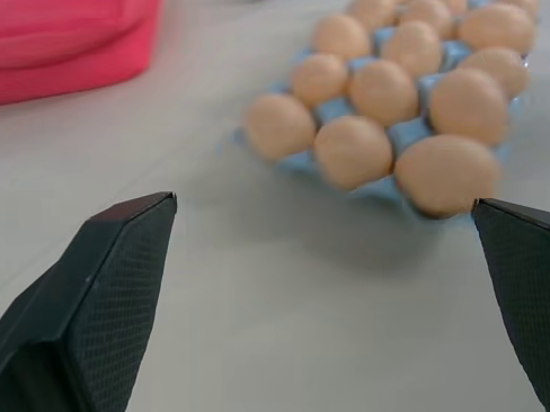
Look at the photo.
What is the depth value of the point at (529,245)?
77 mm
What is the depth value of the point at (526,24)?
268 mm
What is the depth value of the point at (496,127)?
219 mm
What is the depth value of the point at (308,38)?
372 mm
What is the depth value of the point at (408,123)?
236 mm
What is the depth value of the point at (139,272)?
79 mm
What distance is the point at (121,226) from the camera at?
74 mm
